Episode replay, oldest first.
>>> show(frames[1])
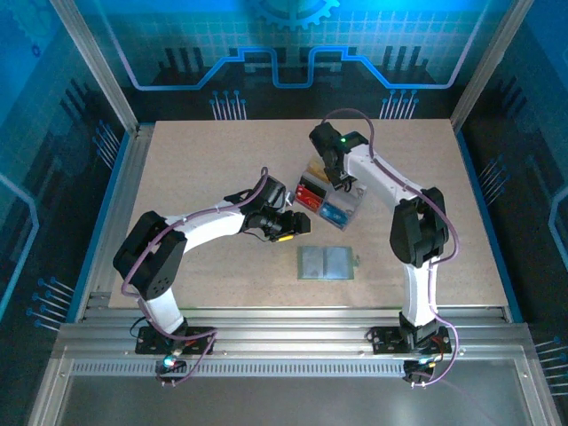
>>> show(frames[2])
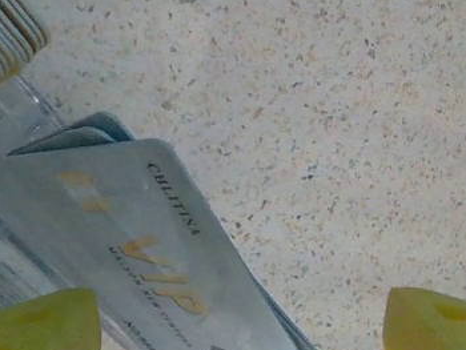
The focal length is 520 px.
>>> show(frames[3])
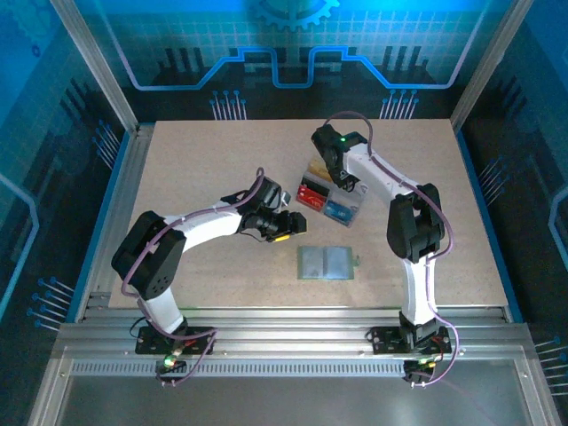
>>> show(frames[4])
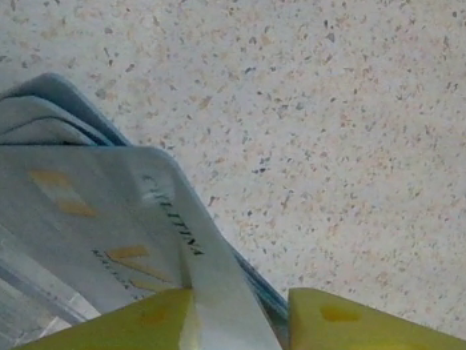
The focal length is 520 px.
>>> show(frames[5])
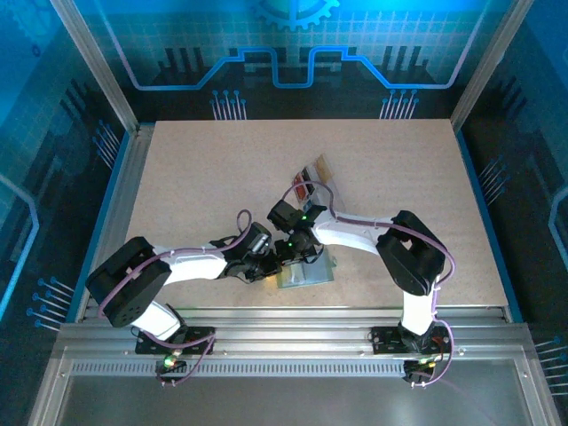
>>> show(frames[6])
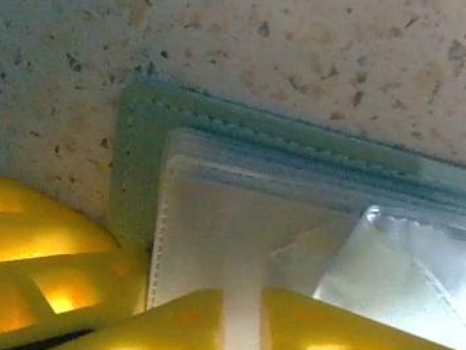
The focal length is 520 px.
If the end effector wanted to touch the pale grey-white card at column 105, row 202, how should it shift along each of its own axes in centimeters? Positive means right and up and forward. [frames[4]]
[-2.3, +2.1, +0.4]

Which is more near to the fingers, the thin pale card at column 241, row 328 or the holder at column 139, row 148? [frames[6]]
thin pale card

